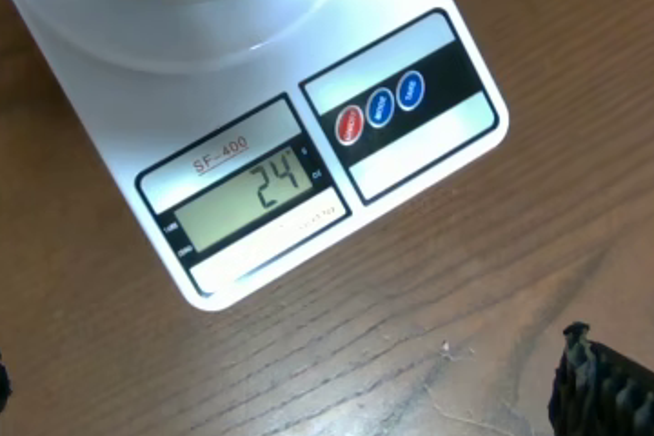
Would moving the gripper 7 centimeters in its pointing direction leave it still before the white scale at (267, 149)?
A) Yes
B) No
A)
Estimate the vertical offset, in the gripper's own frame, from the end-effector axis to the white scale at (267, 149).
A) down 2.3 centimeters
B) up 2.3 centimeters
A)
